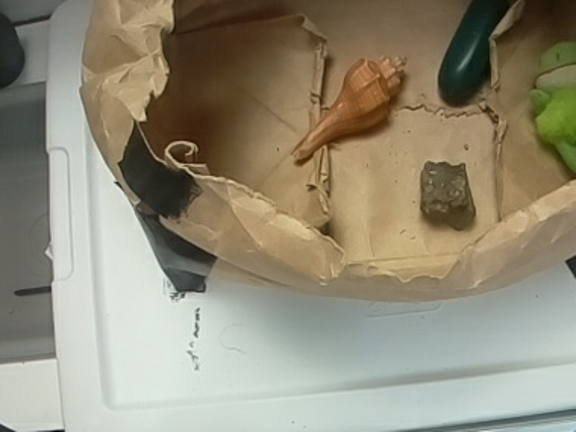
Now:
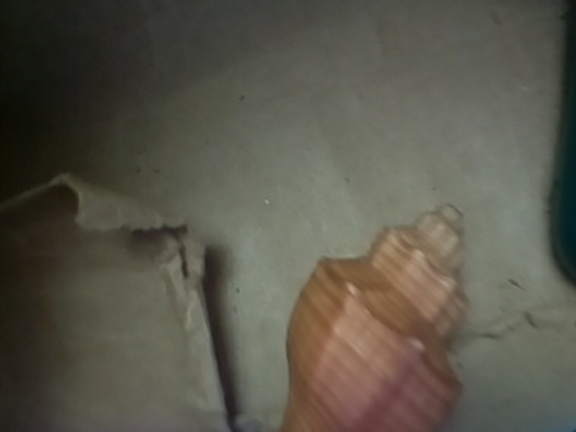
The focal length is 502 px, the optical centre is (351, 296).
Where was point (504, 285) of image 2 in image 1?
[419, 94]
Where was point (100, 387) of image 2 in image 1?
[282, 87]
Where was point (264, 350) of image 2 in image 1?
[335, 91]
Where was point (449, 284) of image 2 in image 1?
[395, 76]
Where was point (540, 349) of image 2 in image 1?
[425, 118]
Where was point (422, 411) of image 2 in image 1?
[376, 106]
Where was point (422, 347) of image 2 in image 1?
[381, 88]
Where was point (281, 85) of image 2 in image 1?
[365, 14]
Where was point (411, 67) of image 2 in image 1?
[409, 19]
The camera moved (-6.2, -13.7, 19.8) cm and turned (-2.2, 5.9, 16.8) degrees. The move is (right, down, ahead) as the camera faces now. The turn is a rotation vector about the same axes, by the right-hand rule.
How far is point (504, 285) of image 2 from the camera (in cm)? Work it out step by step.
In image 1: (419, 94)
Lens distortion: small
With the camera's turn undone = (419, 94) rotated by (2.2, -5.9, -16.8) degrees = (304, 68)
Parallax in y = 68 - 285 = -217 px
Pixels from centre = 68 - 296 = -228 px
Depth = (focal length × move down - pixels from centre × move ahead) / parallax = (502 × (-13.7) - (-228) × 19.8) / (-217) = (-6877.4 - (-4514.4)) / (-217) = -2363 / (-217) = 10.9 cm
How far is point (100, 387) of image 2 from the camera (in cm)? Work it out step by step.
In image 1: (282, 87)
Lens distortion: small
With the camera's turn undone = (282, 87) rotated by (2.2, -5.9, -16.8) degrees = (164, 96)
Parallax in y = 96 - 387 = -291 px
Pixels from centre = 96 - 296 = -200 px
Depth = (focal length × move down - pixels from centre × move ahead) / parallax = (502 × (-13.7) - (-200) × 19.8) / (-291) = (-6877.4 - (-3960)) / (-291) = -2917.4 / (-291) = 10.0 cm
